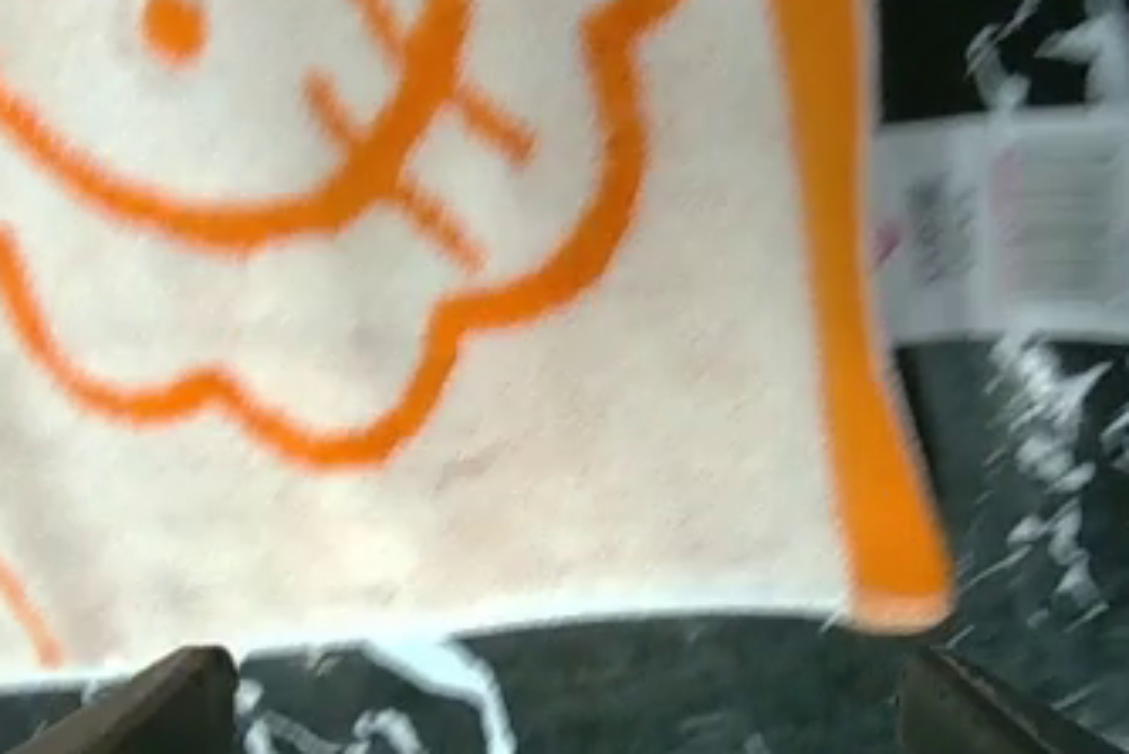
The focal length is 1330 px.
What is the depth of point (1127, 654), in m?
0.206
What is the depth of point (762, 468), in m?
0.198
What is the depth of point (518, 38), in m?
0.180
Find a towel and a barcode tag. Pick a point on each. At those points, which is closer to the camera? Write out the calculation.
Towel: pixel (140, 167), depth ≈ 20.2 cm
Barcode tag: pixel (1019, 221), depth ≈ 17.8 cm
Compare the depths: 17.8 < 20.2
Closer to the camera: barcode tag
